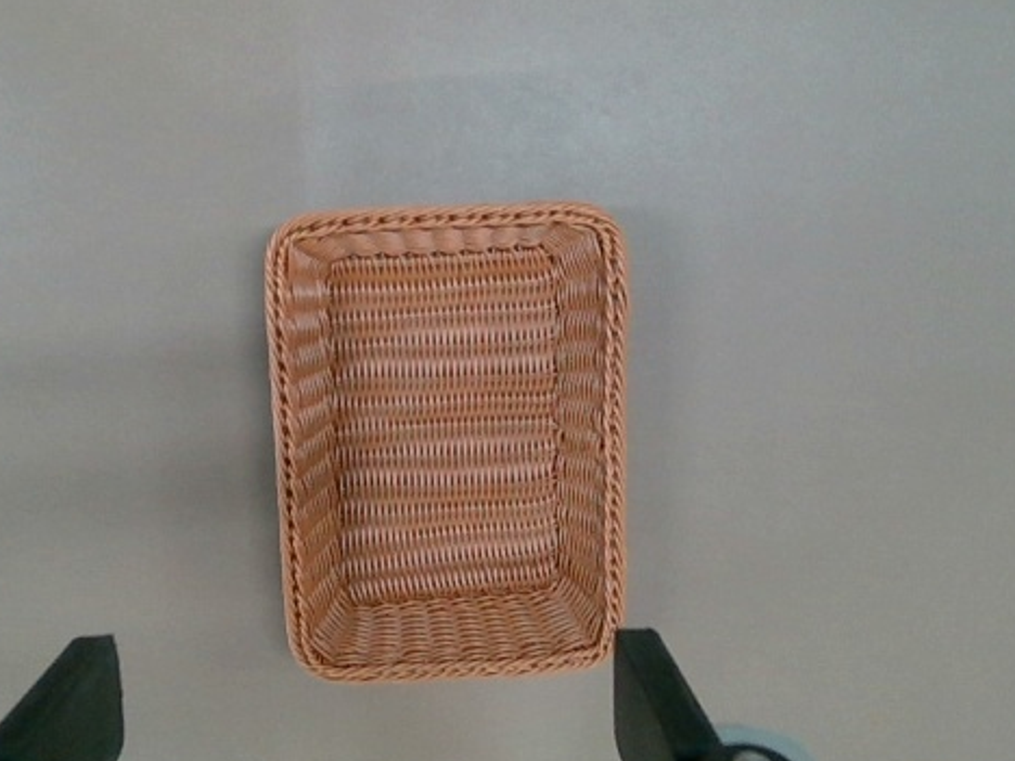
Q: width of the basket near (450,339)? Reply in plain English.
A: Approximately 24.2 centimetres.
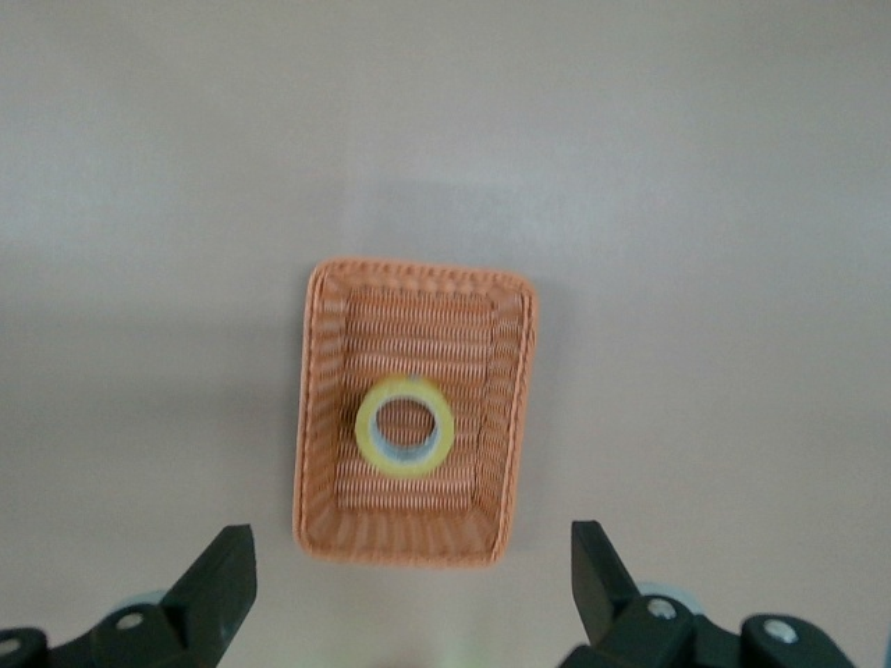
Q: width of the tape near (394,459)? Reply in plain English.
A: Approximately 10.8 centimetres.
